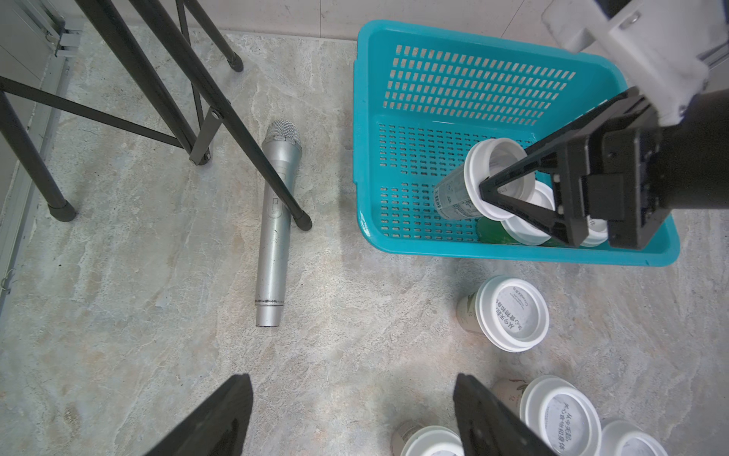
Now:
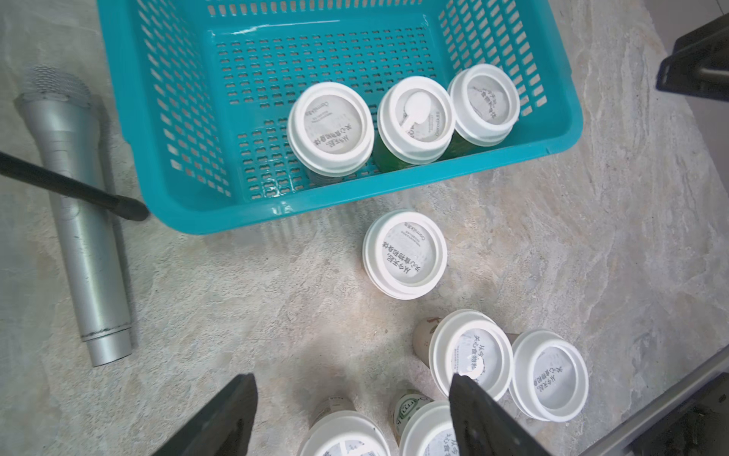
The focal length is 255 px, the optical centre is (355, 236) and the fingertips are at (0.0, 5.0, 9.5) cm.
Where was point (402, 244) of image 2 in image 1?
[510, 304]
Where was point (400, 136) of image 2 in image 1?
[516, 219]
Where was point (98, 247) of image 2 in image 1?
[283, 242]
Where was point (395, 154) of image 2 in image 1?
[507, 231]
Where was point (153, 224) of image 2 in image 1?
[311, 235]
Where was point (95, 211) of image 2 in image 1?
[287, 216]
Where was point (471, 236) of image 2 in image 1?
[554, 318]
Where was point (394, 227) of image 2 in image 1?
[505, 287]
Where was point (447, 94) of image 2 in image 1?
[553, 197]
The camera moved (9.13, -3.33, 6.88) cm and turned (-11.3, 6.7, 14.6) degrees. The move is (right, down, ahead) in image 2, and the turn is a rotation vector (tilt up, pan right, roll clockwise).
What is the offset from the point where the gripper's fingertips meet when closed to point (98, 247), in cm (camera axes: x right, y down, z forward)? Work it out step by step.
In image 1: (283, 242)
Lens distortion: small
Without the rotation = (283, 242) rotated by (11.3, -6.7, -14.6) degrees = (247, 214)
Shift in x = 247 - 98 = 149 px
Pixels from centre = 247 - 355 = -108 px
Depth = (focal length × move right - pixels from centre × move ahead) / shift = (255 × 9.13 - (-108) × 6.88) / 149 = (2328.15 - (-743.04)) / 149 = 3071.19 / 149 = 20.6 cm
Right of the camera = (x - centre x) × depth / focal length = (98 - 355) × 20.6 / 255 = -20.8 cm
Down from the camera = (y - centre y) × depth / focal length = (247 - 236) × 20.6 / 255 = 0.9 cm
From the fingertips = (right, down, depth) - fingertips = (-20.8, 0.9, 20.6) - (0.0, 5.0, 9.5) = (-20.8, -4.1, 11.1) cm
Would closing now pinch that exact spot? no
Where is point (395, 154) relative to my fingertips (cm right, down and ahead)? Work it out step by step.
In image 1: (507, 231)
Lens distortion: small
Without the rotation = (507, 231) rotated by (11.3, -6.7, -14.6) degrees = (462, 148)
Shift in x = 462 - 395 = 67 px
Pixels from centre = 462 - 355 = 107 px
Depth = (focal length × move right - pixels from centre × move ahead) / shift = (255 × 9.13 - 107 × 6.88) / 67 = (2328.15 - 736.16) / 67 = 1591.99 / 67 = 23.8 cm
Right of the camera ≈ 3.7 cm
Down from the camera ≈ -7.1 cm
From the fingertips = (right, down, depth) - fingertips = (3.7, -7.1, 23.8) - (0.0, 5.0, 9.5) = (3.7, -12.1, 14.3) cm
Would closing now pinch that exact spot? no
